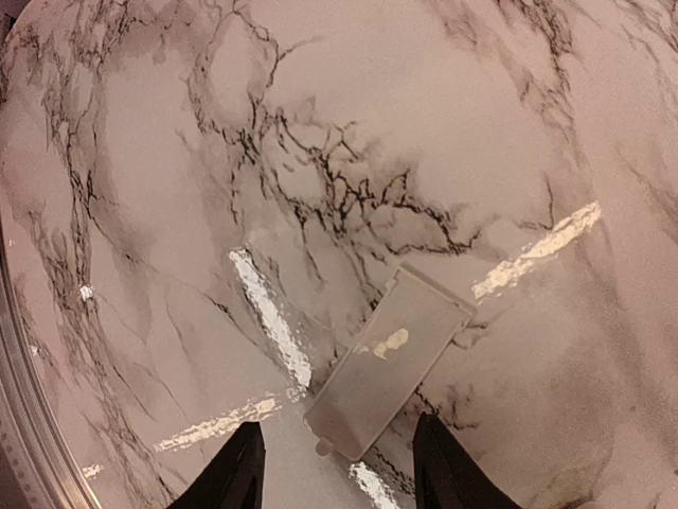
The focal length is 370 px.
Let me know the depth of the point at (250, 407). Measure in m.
0.120 m

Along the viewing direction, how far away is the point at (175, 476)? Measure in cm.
12.9 cm

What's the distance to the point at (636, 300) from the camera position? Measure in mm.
85 mm

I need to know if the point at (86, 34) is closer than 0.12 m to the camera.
no

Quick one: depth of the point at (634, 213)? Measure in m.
0.087 m

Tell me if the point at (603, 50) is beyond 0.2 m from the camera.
no

